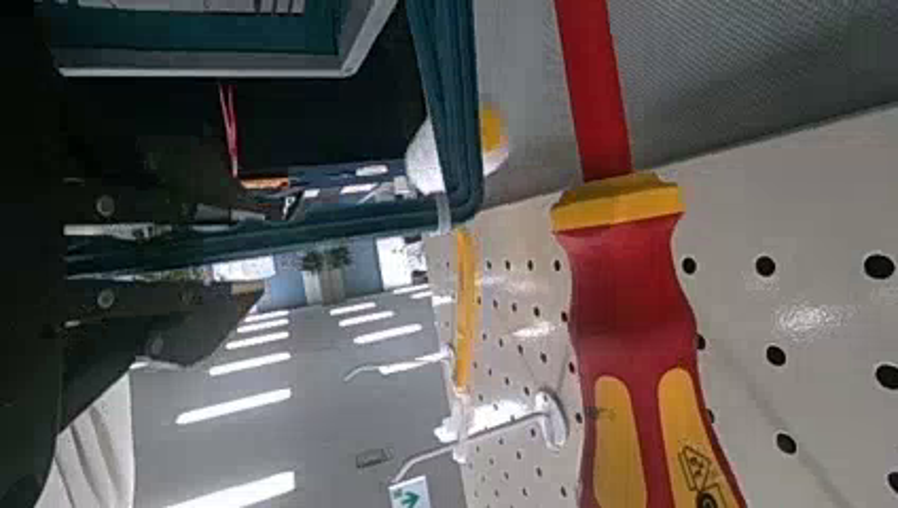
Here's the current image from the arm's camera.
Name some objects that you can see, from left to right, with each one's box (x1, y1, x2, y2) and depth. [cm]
teal plastic crate: [66, 0, 483, 275]; 11.0 cm
white metal hook: [390, 389, 570, 485]; 27.9 cm
yellow plastic strip: [455, 226, 479, 392]; 26.3 cm
white perforated pegboard: [464, 110, 898, 508]; 13.6 cm
yellow plastic strip: [551, 171, 684, 231]; 7.8 cm
red yellow screwdriver: [553, 174, 746, 508]; 8.1 cm
yellow plastic strip: [593, 377, 648, 508]; 8.2 cm
yellow plastic strip: [659, 368, 739, 508]; 7.9 cm

